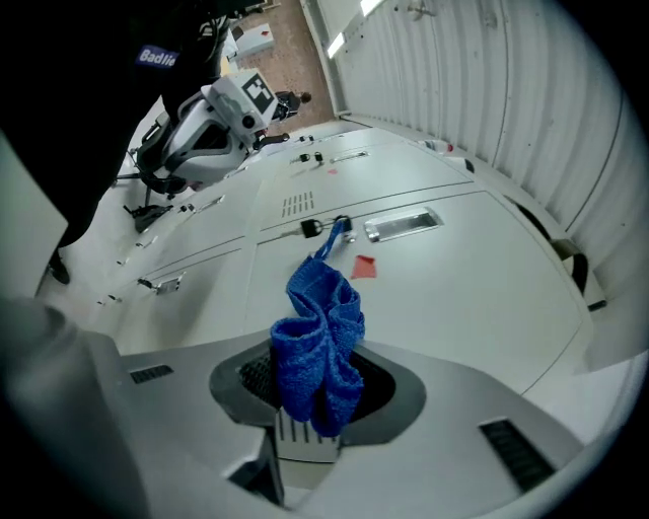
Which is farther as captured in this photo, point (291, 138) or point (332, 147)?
point (291, 138)

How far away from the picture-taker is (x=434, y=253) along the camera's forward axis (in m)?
0.15

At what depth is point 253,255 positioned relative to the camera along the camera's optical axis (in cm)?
22.0

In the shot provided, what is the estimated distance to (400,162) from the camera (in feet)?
0.97

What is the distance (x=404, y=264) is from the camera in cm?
15.4

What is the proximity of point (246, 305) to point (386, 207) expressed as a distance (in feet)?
0.77

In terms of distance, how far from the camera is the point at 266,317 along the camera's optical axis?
0.15 metres

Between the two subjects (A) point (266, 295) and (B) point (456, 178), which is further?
(B) point (456, 178)

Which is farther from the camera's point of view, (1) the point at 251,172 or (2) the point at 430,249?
(1) the point at 251,172

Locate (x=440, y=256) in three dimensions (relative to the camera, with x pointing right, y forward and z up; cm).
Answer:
(13.0, 14.6, -0.2)

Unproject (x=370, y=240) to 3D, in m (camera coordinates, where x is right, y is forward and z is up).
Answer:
(0.059, 0.184, 0.018)

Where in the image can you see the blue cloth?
(317, 345)

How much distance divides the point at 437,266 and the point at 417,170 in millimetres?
232

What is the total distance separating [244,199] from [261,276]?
273 millimetres

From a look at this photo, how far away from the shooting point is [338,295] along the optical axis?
0.12m

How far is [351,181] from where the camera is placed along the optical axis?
28.3 centimetres

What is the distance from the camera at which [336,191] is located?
10.74 inches

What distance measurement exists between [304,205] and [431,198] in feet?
0.70
